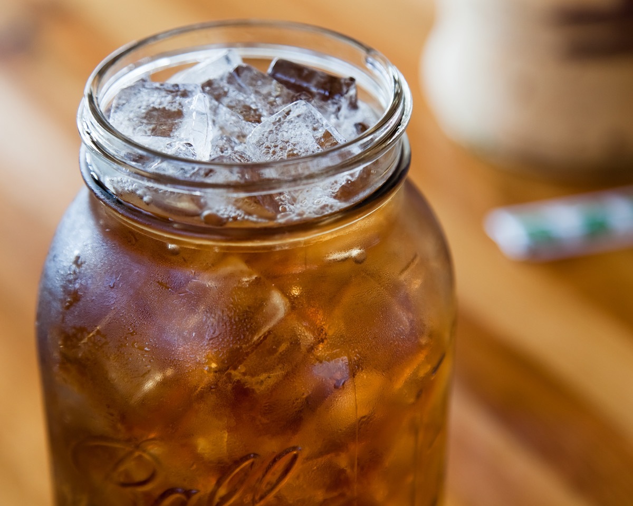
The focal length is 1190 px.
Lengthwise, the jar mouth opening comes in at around 7.0 centimetres.
